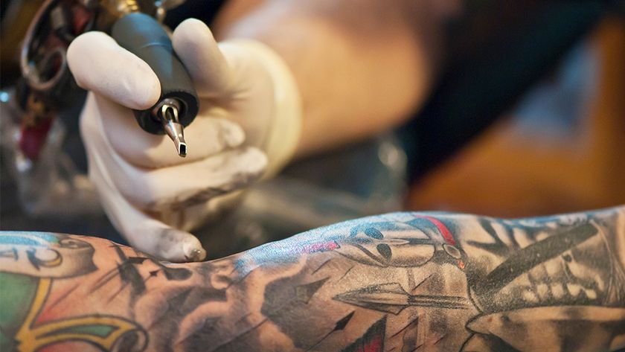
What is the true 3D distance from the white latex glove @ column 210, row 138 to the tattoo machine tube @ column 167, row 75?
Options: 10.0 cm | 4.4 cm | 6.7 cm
6.7 cm
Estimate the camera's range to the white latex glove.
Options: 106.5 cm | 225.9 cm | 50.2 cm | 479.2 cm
50.2 cm
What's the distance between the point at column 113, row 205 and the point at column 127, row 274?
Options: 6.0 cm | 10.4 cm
10.4 cm
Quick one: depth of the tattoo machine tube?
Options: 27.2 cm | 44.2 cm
44.2 cm
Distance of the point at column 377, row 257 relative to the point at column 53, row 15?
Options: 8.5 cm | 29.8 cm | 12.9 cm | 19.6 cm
19.6 cm
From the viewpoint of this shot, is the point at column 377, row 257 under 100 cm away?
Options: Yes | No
Yes
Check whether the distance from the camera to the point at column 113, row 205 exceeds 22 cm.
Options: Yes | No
Yes
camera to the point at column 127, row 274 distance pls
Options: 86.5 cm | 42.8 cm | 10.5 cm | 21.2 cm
42.8 cm
